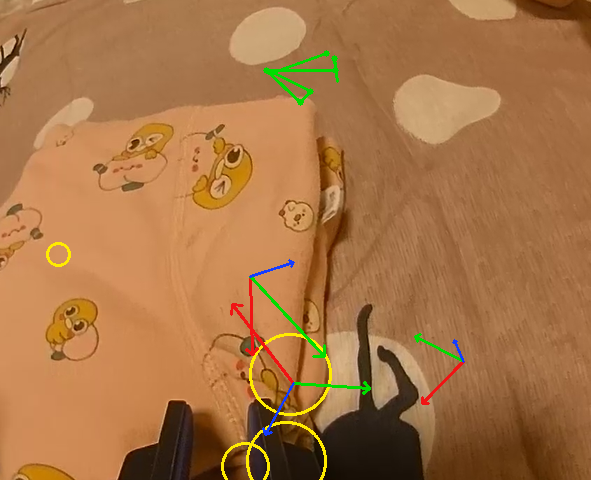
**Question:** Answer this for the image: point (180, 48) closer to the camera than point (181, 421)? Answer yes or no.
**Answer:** No.

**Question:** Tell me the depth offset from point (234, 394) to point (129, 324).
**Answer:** Roughly 2.2 cm.

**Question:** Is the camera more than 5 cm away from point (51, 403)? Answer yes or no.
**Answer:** Yes.

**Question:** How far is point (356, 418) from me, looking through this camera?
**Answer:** Roughly 11.5 cm.

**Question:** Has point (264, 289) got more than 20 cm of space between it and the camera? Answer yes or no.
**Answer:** No.

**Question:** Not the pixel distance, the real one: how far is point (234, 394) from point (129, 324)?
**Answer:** Roughly 4.8 cm.

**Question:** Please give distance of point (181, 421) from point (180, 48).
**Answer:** Roughly 32.0 cm.

